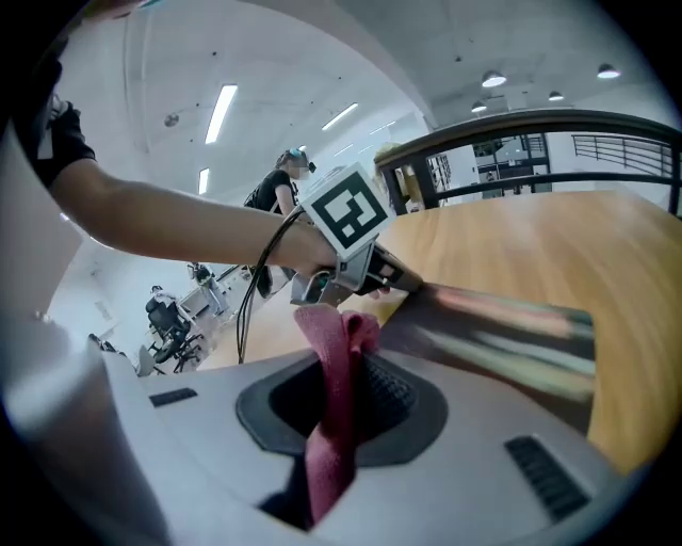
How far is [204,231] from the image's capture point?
5.24 inches

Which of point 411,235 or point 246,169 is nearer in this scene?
point 411,235

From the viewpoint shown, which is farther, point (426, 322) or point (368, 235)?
point (426, 322)

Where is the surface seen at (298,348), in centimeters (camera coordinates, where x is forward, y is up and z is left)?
(23.7, -12.8, 7.3)

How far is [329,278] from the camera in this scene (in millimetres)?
184

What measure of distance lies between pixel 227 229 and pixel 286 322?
22.8cm

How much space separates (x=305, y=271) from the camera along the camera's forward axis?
19.3cm

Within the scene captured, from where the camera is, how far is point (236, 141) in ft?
9.911

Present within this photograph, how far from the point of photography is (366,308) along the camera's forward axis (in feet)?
0.825

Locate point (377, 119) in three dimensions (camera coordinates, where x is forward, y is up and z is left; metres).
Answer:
(3.480, 4.144, -0.921)

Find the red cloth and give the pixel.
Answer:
(335, 333)

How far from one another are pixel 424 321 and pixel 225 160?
226.74 inches

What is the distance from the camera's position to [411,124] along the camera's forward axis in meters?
3.279

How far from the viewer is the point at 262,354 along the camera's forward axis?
0.839ft

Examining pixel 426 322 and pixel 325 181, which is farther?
pixel 426 322

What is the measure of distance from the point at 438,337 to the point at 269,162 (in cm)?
597.5

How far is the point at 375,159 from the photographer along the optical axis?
0.617 meters

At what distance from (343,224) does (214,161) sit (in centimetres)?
564.1
